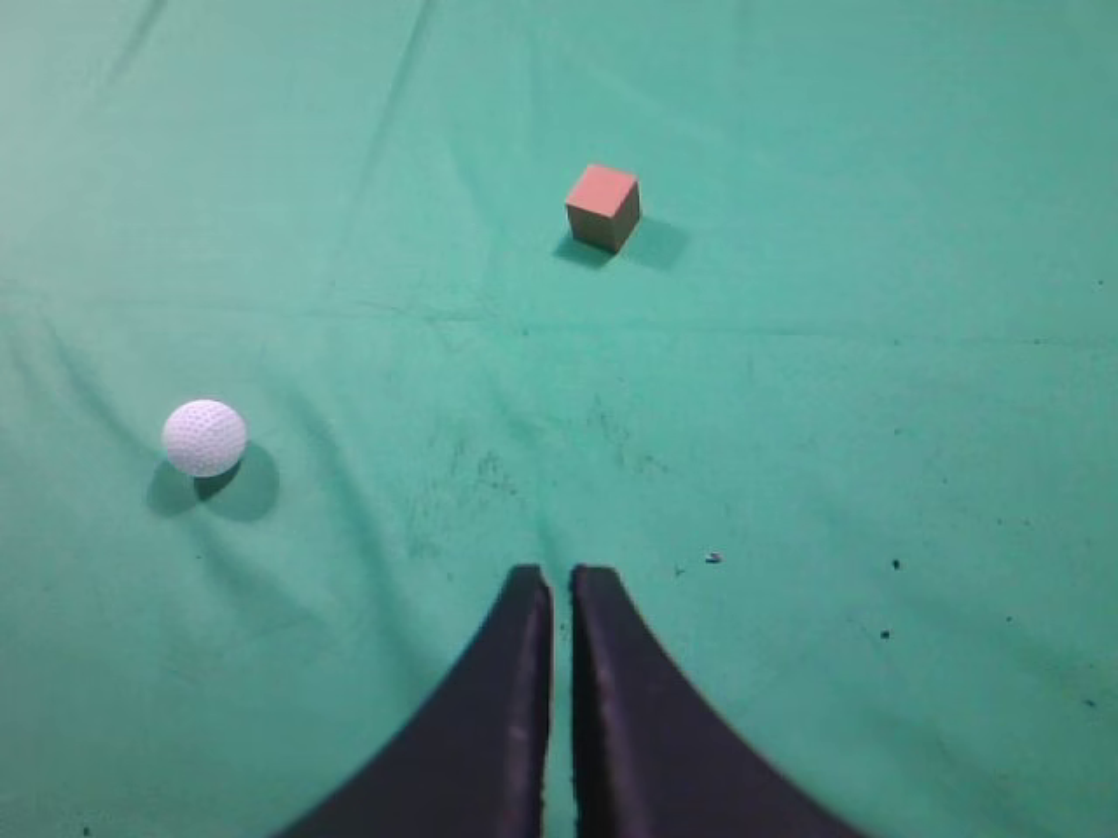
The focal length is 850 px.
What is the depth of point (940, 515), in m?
0.370
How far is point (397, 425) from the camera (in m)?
0.444
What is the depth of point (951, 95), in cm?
49.3
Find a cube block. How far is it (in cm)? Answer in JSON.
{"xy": [603, 208], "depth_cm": 46.1}
